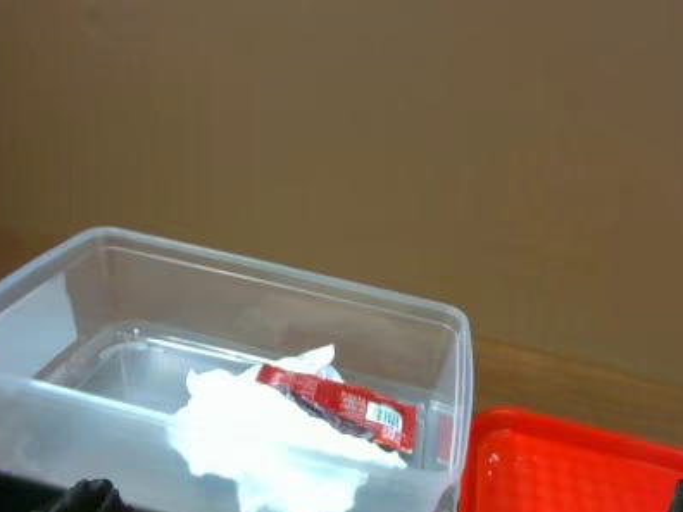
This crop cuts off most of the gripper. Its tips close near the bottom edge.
How far is the red packet at (366, 414) displaced sideways from the gripper fingers? Roughly is fine.
Answer:
3 centimeters to the left
How far in front of the tool tip does the red packet at (366, 414) sit along the approach axis, ignoring sideways offset? Roughly is fine.
Answer:
30 centimeters
